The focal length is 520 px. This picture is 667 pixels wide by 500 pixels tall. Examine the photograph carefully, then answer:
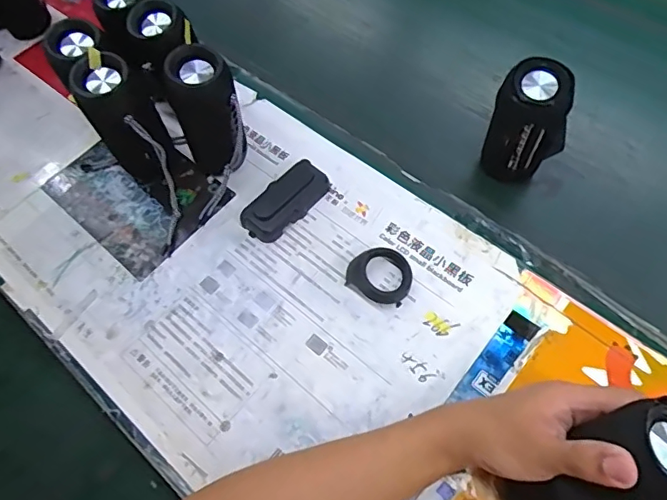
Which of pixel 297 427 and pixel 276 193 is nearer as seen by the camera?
pixel 297 427

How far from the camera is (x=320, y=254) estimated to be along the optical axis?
0.564m

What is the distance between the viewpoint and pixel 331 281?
1.803 feet

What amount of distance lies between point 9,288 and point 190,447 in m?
0.277

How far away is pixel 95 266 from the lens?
0.575 meters

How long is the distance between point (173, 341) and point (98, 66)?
0.289 metres

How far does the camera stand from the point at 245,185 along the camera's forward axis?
24.01 inches

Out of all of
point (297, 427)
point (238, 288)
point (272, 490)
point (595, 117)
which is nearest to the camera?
point (272, 490)

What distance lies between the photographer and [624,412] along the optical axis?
348 millimetres

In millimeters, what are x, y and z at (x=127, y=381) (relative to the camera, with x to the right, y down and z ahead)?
(-202, 129, 515)

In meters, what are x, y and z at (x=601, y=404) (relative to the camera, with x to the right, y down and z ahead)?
(0.190, 0.109, 0.373)

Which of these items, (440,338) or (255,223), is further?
(255,223)

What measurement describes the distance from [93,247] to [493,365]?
0.447m

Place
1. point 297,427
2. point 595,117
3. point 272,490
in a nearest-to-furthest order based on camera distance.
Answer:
point 272,490
point 297,427
point 595,117

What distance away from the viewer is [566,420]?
0.377m

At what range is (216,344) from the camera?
53.0cm

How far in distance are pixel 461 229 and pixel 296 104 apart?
27.0 centimetres

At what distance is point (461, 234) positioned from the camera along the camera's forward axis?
1.838 ft

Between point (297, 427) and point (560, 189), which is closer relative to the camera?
point (297, 427)

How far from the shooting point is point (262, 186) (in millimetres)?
593

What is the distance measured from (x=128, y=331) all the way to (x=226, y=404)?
134 mm

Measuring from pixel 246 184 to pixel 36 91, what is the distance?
1.089 ft

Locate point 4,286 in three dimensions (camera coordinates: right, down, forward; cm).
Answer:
(-36.2, 4.0, 57.1)
